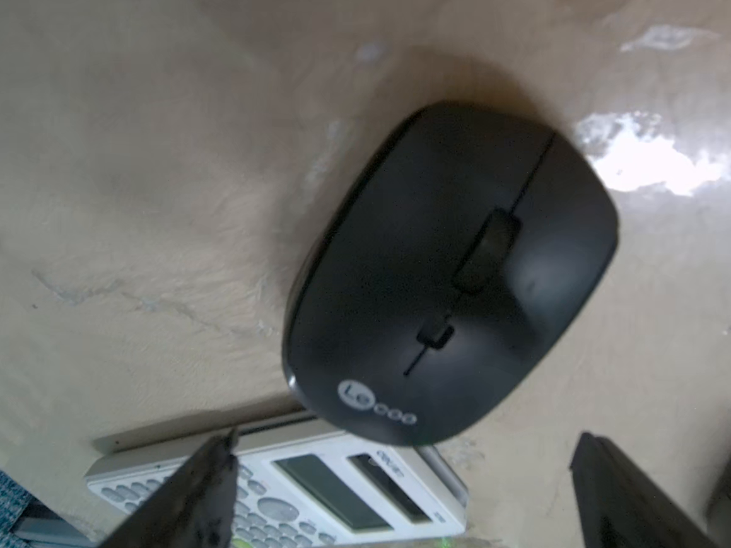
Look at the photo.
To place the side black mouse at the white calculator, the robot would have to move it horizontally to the left in the image.
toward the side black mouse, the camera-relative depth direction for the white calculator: closer
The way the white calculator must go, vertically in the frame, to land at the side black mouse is up.
